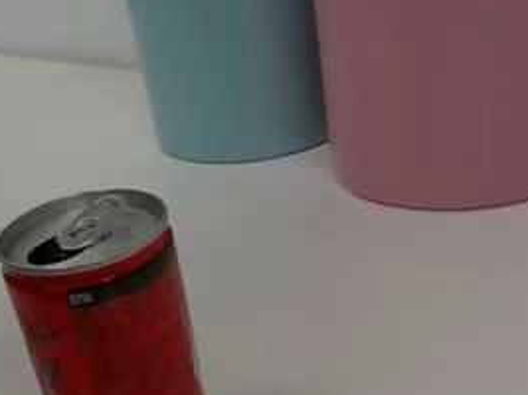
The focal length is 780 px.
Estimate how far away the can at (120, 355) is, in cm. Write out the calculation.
Real span ≈ 4.9 cm
Edges: (36, 377), (192, 338)
Span in pixels = √((192 - 36)² + (377 - 338)²) = 161 px
Depth = focal length · real span / span in pixels = 780 · 4.9 / 161 = 23.7 cm
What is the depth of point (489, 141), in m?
0.397
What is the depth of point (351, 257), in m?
0.397
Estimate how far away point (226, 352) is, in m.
0.343
